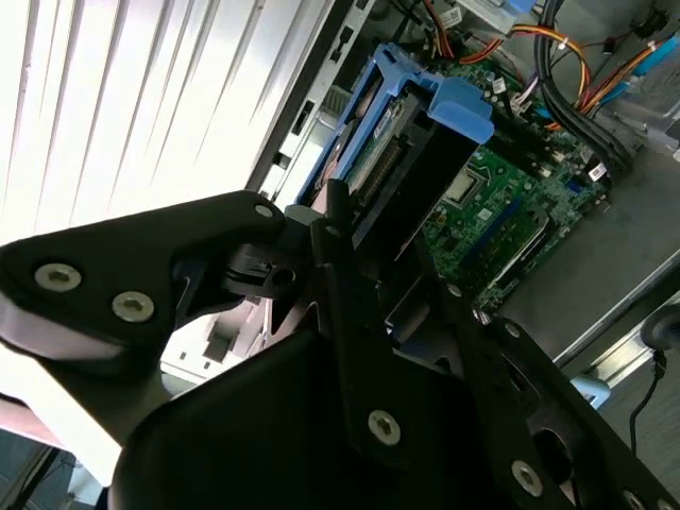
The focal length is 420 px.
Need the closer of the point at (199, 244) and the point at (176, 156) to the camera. point at (199, 244)
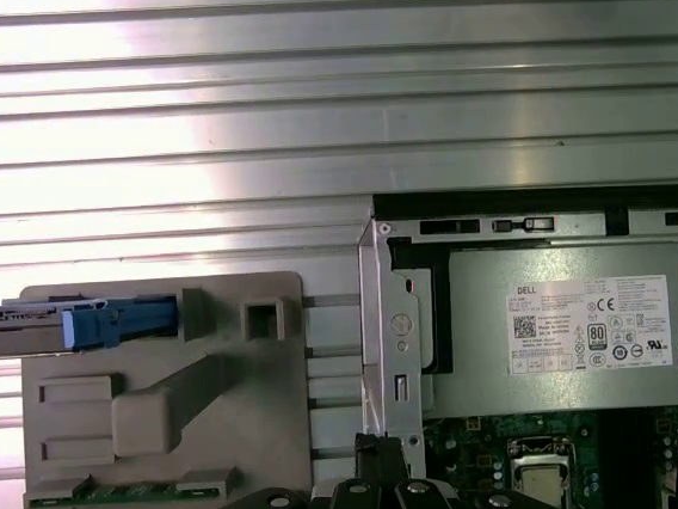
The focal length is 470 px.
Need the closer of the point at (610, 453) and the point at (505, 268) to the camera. point at (505, 268)
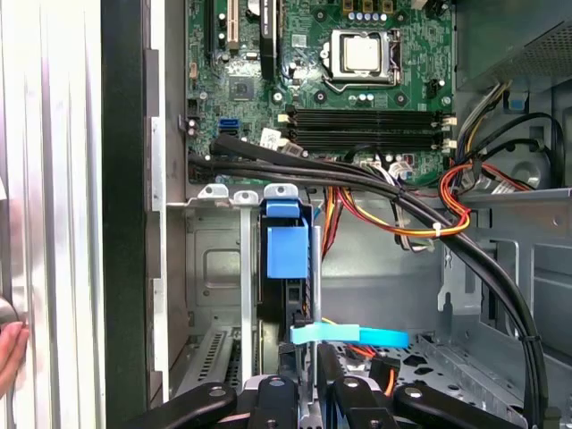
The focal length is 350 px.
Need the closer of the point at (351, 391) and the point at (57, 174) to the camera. point at (351, 391)
